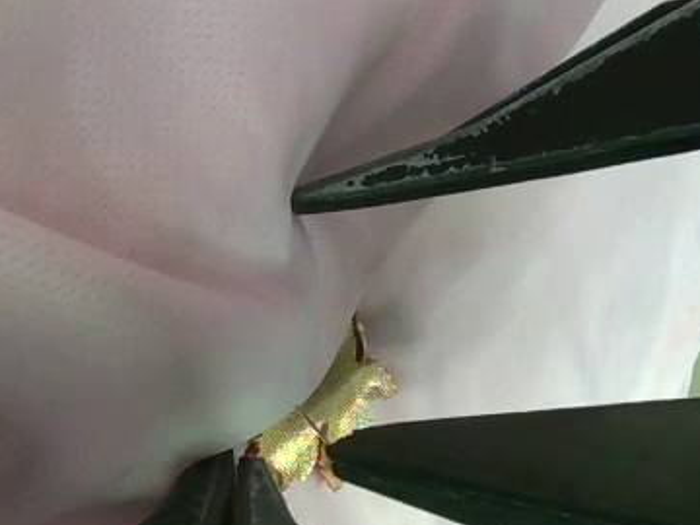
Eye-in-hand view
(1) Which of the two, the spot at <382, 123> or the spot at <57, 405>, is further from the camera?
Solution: I think the spot at <382, 123>.
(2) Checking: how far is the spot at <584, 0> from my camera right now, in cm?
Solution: The spot at <584, 0> sits about 18.9 cm away.
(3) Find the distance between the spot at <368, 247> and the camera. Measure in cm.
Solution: Somewhere near 16.2 cm.
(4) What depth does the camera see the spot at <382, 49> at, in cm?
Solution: 14.3 cm, roughly.
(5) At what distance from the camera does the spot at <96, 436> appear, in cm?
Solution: About 11.0 cm from the camera.
